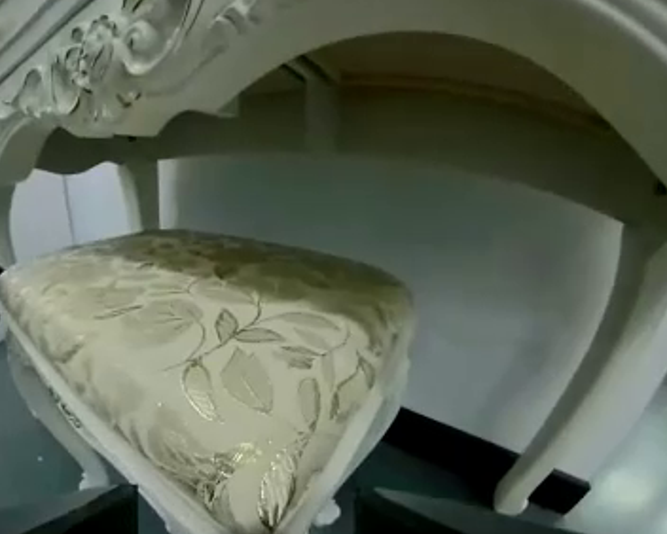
Query: Tell me by how much the spot at <423, 375> is farther from the camera than the spot at <503, 233>. (in cm) Leave out the unit.
Result: 9.9
Query: In this picture, how far from the camera is the spot at <360, 177>? (in cm) Leave out the unit.
Result: 45.3
Query: Depth of the spot at <235, 205> from the viewer? (in cm) Leave out the unit.
Result: 53.8
Query: Distance from camera to the spot at <33, 150> minus distance to the spot at <61, 379>: what is it? (in cm) Leave out the unit.
Result: 9.8
Query: Where along the depth axis is the spot at <512, 256>, counting from the camera? (in cm) Leave out the unit.
Result: 40.6
Query: Straight-line distance, the spot at <235, 205> to the spot at <503, 233>? (in cm) Leave out the unit.
Result: 44.3
